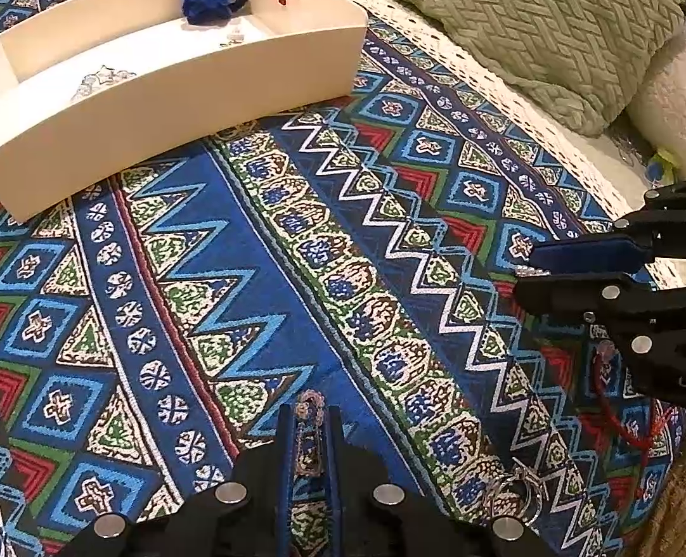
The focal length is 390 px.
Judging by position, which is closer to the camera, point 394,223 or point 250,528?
point 250,528

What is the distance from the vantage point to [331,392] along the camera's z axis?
132 millimetres

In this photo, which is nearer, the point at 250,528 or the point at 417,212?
the point at 250,528

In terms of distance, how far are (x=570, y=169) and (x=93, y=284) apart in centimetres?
27.7

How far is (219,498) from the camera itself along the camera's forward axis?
0.226 feet

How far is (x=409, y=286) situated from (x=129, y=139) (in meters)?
0.142

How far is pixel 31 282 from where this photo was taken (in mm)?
133

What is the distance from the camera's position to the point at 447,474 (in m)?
0.124

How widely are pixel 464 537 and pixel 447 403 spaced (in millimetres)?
71

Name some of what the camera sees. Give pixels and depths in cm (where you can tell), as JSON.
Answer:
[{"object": "thin silver chain bracelet", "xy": [309, 407]}, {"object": "cream tray", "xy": [206, 87], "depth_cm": 15.7}]

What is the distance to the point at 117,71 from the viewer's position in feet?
0.662

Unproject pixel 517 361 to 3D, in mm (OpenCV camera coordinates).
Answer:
(73, 33, 149)

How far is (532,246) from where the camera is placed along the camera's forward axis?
0.181 metres

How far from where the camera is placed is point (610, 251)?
13.7 cm

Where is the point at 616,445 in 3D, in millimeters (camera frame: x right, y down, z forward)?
(130, 71, 136)

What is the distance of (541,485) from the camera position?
0.118 meters

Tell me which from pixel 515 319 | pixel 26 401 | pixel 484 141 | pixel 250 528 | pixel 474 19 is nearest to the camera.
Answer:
pixel 250 528

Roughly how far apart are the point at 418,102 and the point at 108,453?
24.2 centimetres
